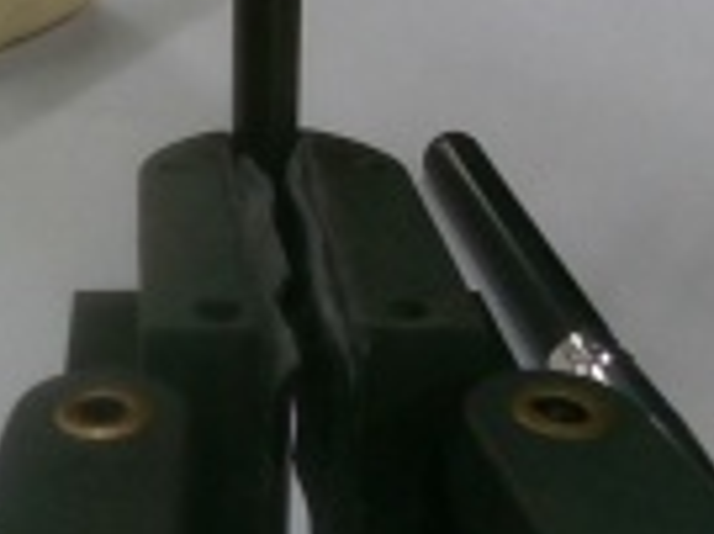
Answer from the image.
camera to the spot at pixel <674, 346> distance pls About 11.7 inches from the camera.
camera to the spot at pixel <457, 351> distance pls Somewhere near 3.0 inches.
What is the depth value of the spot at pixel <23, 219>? Around 10.6 inches.
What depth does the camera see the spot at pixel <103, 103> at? The spot at pixel <103, 103> sits about 12.3 inches away.
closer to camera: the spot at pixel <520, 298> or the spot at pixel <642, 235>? That's the spot at pixel <520, 298>.
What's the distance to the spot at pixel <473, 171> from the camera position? Around 12.1 inches.
